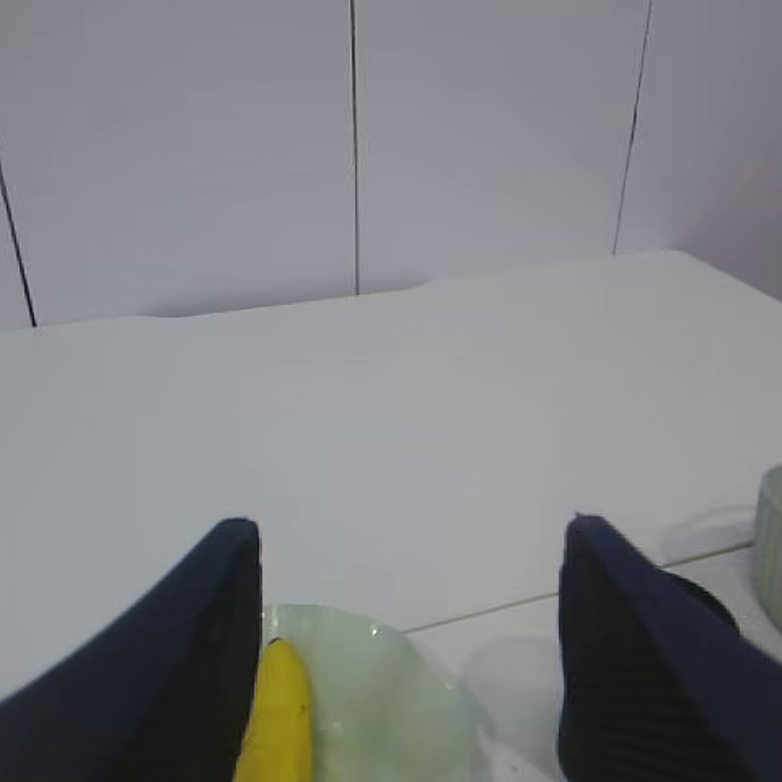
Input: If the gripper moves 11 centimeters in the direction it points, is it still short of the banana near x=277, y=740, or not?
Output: yep
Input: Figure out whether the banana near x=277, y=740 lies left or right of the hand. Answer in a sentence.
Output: To bring the tool in line with the banana near x=277, y=740, nudge it left.
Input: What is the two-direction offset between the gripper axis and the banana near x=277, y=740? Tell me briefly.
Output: It's 6.6 centimeters left and 26.1 centimeters down.
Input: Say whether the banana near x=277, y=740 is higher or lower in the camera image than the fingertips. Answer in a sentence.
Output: The banana near x=277, y=740 is lower in the camera image.
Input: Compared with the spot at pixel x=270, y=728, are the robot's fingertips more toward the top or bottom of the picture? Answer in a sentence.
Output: The robot's fingertips are nearer the top of the picture than the spot at pixel x=270, y=728.
